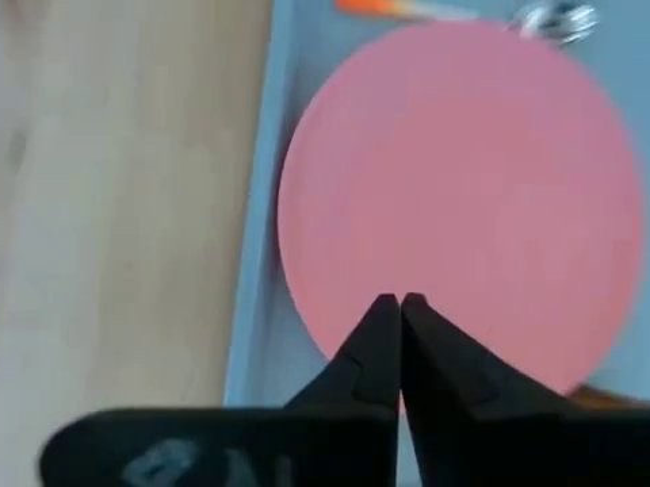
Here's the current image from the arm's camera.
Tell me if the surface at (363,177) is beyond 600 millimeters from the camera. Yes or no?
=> No
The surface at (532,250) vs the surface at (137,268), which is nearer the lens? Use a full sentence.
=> In the depth comparison of the surface at (532,250) and the surface at (137,268), the closer one is the surface at (137,268).
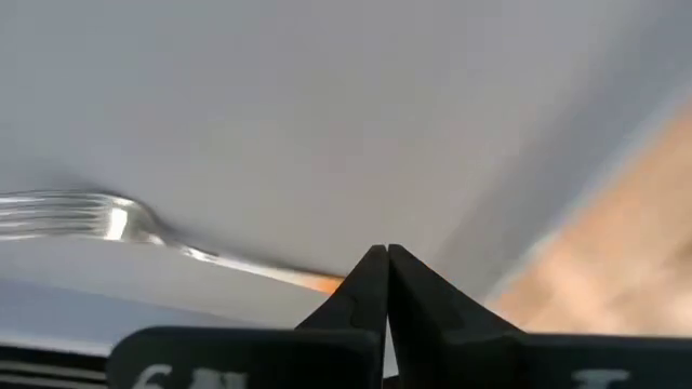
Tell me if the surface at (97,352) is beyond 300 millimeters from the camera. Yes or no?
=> No
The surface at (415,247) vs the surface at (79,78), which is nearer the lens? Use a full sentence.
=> In the depth comparison of the surface at (415,247) and the surface at (79,78), the closer one is the surface at (79,78).
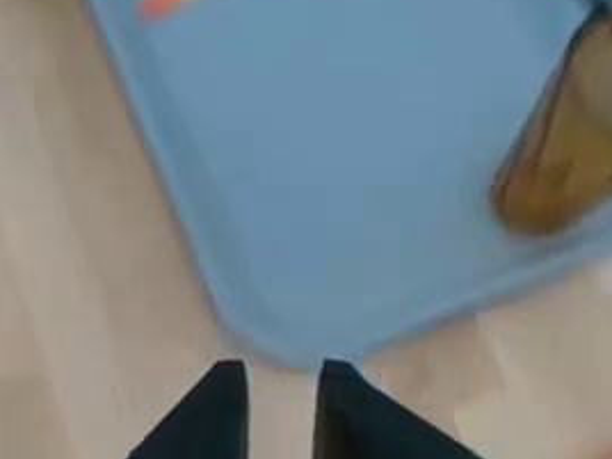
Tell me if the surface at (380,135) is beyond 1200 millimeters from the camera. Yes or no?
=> No
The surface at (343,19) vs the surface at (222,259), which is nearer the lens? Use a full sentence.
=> In the depth comparison of the surface at (343,19) and the surface at (222,259), the closer one is the surface at (222,259).
